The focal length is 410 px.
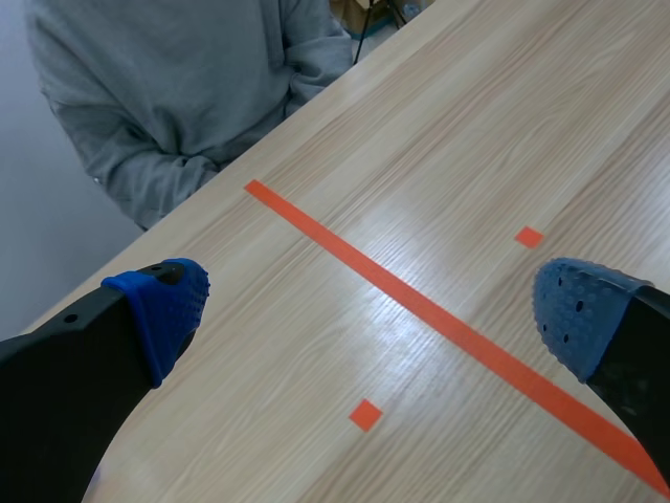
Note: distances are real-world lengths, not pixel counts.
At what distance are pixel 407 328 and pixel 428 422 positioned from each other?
0.257ft

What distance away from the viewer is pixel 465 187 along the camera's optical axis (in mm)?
416

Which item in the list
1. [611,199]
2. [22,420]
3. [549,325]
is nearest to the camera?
[22,420]

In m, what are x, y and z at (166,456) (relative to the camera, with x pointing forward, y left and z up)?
(0.351, 0.147, -0.170)

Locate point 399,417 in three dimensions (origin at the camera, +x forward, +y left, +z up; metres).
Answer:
(0.313, -0.047, -0.121)

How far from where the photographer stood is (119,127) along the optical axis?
0.624 metres

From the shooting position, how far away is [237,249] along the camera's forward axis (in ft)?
1.515

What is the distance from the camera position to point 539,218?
37.1 cm

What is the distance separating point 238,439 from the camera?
0.341m

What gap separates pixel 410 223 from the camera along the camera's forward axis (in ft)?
1.350

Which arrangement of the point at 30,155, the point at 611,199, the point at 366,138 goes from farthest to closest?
the point at 30,155 → the point at 366,138 → the point at 611,199

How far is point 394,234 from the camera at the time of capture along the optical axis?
410mm

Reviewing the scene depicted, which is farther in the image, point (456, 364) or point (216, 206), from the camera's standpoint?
point (216, 206)

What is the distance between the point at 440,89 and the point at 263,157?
241mm

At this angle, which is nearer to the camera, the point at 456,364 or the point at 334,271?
the point at 456,364

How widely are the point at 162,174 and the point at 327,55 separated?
0.330 m

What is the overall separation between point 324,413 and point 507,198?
0.851 ft

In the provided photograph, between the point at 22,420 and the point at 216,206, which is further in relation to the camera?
the point at 216,206

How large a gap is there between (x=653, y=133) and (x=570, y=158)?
7.6 cm

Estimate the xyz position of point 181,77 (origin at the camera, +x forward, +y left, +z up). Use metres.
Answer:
(0.584, 0.224, 0.261)

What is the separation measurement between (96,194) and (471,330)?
0.879 m

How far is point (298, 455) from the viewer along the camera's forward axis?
31.9cm

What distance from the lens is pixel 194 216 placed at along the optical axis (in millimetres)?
517
